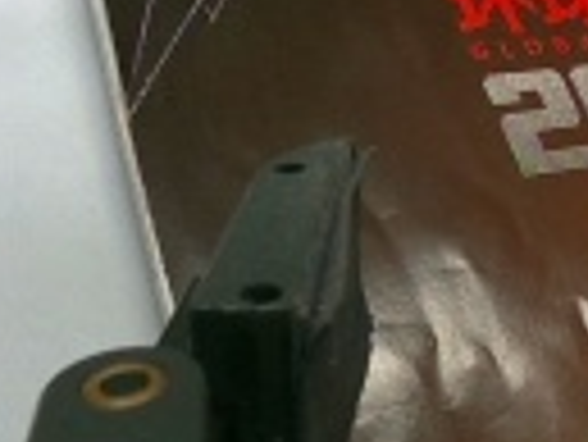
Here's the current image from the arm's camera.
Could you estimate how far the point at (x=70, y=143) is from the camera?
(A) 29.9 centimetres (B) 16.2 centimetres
B
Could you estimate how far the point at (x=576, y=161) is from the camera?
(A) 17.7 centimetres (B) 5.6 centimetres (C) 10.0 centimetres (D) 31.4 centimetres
A
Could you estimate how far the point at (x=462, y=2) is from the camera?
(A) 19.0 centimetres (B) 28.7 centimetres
A
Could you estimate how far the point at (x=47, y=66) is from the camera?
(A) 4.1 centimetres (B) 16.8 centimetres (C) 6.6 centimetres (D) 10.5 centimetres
B
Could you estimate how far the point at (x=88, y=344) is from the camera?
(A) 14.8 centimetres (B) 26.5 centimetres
A
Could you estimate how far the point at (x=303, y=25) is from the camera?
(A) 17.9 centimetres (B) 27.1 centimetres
A
